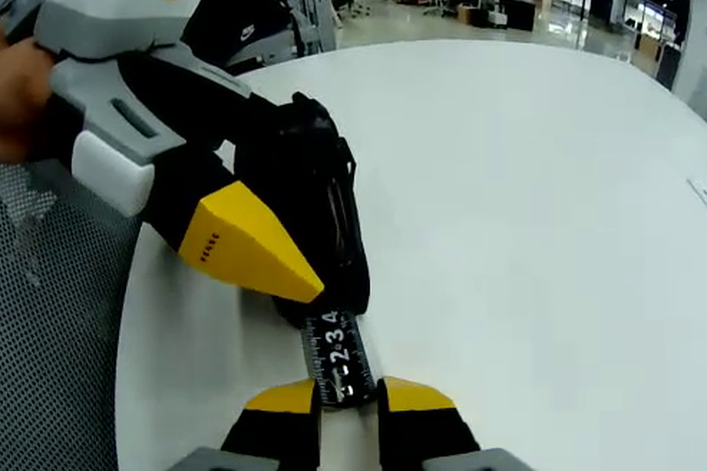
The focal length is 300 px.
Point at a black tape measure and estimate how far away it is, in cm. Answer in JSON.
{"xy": [333, 342], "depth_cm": 12.4}
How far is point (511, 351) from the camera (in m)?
0.13
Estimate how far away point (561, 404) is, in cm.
10.5
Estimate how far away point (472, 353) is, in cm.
13.0
